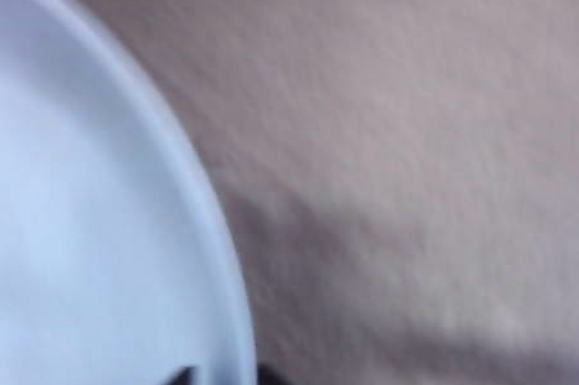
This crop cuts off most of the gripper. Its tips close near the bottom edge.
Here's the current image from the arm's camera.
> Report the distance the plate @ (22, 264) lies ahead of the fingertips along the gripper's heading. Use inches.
1.4
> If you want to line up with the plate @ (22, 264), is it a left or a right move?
left
